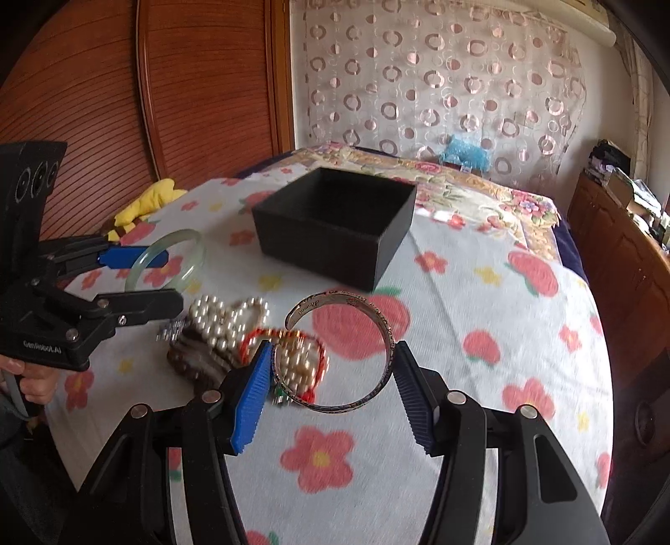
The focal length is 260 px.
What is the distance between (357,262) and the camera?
0.207 meters

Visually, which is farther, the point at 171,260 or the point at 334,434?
the point at 171,260

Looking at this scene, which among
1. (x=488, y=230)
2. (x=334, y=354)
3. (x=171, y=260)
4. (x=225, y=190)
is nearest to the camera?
(x=334, y=354)

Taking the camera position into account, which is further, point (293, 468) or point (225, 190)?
point (225, 190)

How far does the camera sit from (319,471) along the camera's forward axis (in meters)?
0.122

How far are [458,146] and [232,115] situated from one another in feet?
5.233

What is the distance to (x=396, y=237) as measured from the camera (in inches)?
9.35

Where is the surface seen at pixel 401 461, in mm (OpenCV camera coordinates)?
(41, 108, 124)

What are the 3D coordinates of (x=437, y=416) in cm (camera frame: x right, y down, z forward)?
(3.4, 4.3, 7.1)

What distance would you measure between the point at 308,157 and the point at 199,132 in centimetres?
57.2

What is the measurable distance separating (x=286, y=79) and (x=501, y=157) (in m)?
1.872

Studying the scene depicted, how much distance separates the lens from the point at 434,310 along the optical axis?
208mm

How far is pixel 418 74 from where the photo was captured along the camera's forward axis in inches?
53.61

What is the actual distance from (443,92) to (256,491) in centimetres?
215.5

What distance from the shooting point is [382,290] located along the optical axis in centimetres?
22.7

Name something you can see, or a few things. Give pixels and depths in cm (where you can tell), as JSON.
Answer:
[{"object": "silver open cuff bracelet", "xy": [387, 336]}, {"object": "flowered bed", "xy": [440, 176], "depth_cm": 113.3}, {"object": "open black box", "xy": [335, 235], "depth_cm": 20.0}, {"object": "red beaded bracelet", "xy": [293, 356]}]

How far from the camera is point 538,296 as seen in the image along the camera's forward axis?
21.4 cm

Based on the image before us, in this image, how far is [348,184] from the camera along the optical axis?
0.297 metres
